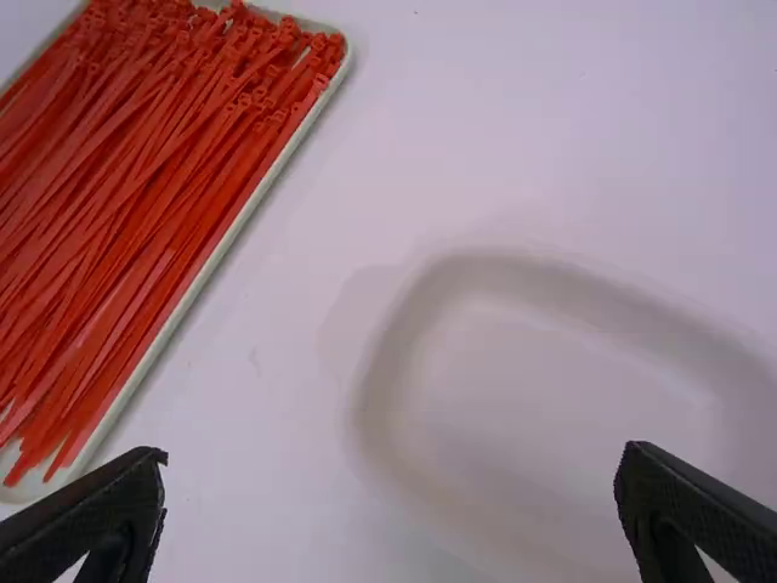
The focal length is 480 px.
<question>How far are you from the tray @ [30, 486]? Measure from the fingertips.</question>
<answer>0.270 m.</answer>
